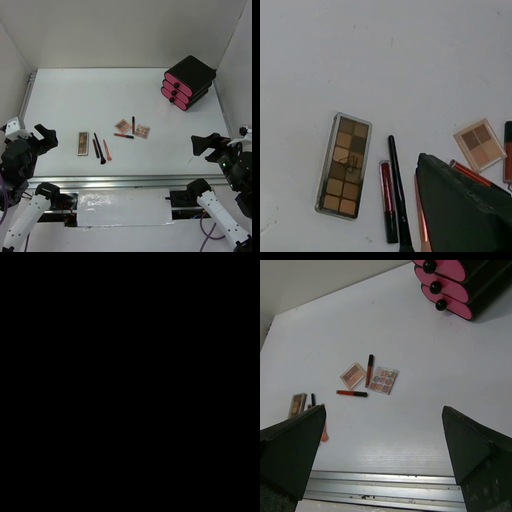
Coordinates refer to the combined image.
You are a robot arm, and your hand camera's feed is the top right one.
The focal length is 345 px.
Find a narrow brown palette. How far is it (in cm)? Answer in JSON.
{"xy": [345, 165], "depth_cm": 43.3}
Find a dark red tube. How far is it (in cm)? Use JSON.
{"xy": [387, 200], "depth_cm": 43.5}
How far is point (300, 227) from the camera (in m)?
0.394
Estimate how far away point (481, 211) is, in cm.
8.6
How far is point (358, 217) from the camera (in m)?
0.421
